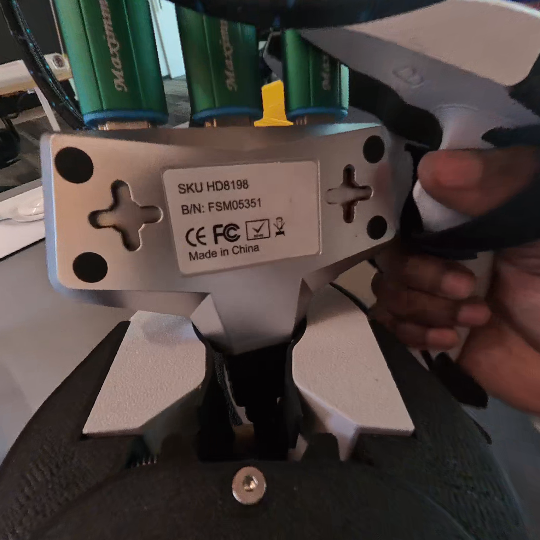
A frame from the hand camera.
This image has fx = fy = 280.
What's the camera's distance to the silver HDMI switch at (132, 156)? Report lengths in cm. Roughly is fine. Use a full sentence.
The camera sees the silver HDMI switch at (132, 156) at a depth of 7 cm.
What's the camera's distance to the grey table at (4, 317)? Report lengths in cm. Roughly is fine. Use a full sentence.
The camera sees the grey table at (4, 317) at a depth of 26 cm.
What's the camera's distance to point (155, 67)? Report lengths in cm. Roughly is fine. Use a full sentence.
The camera sees point (155, 67) at a depth of 8 cm.
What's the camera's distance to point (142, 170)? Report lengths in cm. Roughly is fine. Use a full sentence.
The camera sees point (142, 170) at a depth of 7 cm.
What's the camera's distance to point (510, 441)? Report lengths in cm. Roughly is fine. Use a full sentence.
The camera sees point (510, 441) at a depth of 17 cm.
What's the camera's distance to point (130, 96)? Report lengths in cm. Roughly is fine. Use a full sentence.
The camera sees point (130, 96) at a depth of 7 cm.
